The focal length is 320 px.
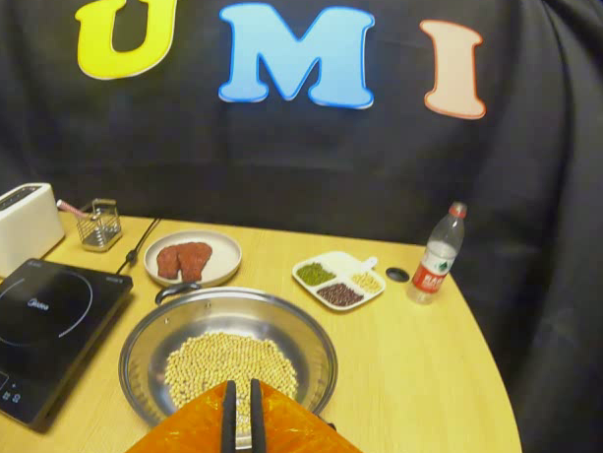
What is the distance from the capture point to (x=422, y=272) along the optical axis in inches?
22.23

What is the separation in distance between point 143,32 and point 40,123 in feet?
1.430

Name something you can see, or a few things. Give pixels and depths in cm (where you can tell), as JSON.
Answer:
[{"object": "water bottle", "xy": [439, 255]}, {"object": "wooden table", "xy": [420, 394], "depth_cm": 37.2}, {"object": "shallow steel pot", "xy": [228, 363], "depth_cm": 39.6}, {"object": "black cord", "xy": [133, 253]}, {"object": "black induction cooktop", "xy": [37, 335], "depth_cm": 30.0}, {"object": "small wire basket", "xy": [98, 223]}]

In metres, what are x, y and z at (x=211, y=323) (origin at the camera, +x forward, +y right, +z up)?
(0.441, -0.132, -0.166)

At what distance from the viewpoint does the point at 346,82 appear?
65.7 centimetres

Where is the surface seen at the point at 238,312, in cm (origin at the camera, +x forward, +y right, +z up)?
(46.6, -9.5, -15.2)

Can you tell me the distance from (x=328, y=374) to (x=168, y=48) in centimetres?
80.8

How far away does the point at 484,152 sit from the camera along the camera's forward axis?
28.16 inches

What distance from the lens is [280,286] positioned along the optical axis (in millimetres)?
600

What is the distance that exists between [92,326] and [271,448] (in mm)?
399

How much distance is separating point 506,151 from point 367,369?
0.710 m

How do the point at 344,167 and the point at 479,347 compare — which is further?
the point at 344,167

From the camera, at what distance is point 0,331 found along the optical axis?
0.911 feet

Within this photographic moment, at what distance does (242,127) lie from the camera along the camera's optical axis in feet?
2.317

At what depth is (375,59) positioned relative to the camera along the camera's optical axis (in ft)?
2.063

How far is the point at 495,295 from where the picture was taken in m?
0.825

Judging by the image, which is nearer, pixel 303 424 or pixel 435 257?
pixel 303 424

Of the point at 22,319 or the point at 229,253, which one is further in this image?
the point at 229,253
